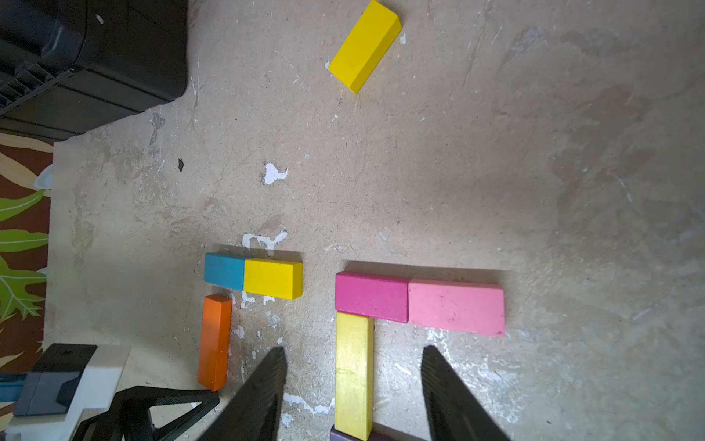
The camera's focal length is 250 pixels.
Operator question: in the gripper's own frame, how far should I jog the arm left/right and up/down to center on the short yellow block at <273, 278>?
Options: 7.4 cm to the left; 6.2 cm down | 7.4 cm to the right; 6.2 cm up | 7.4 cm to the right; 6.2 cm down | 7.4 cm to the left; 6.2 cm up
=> 7.4 cm to the left; 6.2 cm down
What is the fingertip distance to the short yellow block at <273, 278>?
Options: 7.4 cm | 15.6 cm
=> 15.6 cm
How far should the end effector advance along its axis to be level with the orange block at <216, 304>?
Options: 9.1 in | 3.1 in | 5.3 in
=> 5.3 in
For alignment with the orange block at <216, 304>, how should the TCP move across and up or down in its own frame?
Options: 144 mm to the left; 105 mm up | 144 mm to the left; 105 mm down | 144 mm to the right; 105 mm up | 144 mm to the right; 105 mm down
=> 144 mm to the left; 105 mm down
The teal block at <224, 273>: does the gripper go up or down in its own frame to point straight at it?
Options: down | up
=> down
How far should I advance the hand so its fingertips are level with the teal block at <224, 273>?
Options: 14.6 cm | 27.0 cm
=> 14.6 cm
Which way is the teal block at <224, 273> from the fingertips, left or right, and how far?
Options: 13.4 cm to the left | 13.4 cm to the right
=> 13.4 cm to the left
